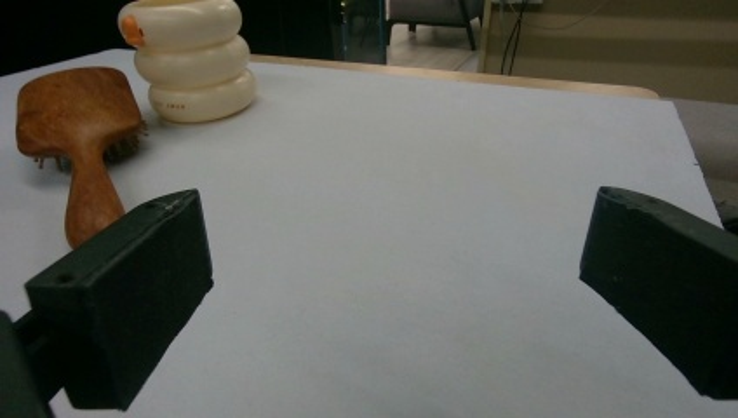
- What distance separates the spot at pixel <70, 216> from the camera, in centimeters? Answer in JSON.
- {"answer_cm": 21}
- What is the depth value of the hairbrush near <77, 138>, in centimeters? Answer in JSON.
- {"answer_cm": 27}
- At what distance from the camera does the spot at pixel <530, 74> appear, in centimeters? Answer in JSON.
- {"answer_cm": 141}
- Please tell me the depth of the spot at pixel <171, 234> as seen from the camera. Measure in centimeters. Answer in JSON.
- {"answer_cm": 7}
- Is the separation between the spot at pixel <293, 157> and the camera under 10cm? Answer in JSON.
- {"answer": false}
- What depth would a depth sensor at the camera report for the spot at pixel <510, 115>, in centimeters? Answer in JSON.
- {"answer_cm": 34}
